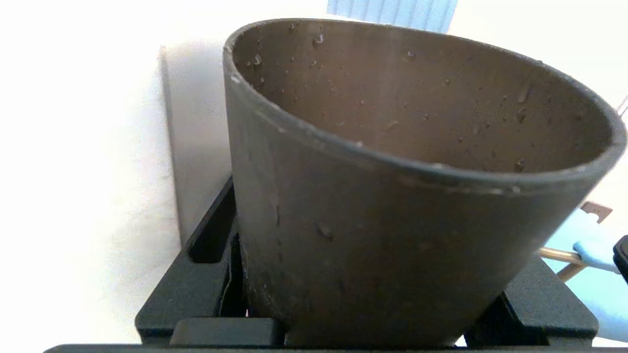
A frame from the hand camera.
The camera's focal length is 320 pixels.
1. Could you check if pixel (545,25) is closer to the camera than 400 mm? Return a boolean.
False
2. I'd like the distance from the camera to pixel (614,92). Measure in millimetres. A rough figure will do.
936
3. Camera distance of pixel (597,253) in millimetres? A rough figure will do.
555
4. Depth reading at pixel (602,203) in millimetres? A rough figure will do.
1132
5. How far apart are pixel (602,203) and pixel (591,41) in real space, point to point in millimetres? A rough figure will do.
590
6. How far away does pixel (591,41) sit from the point where this was shot in millimetres? A rough figure will do.
881
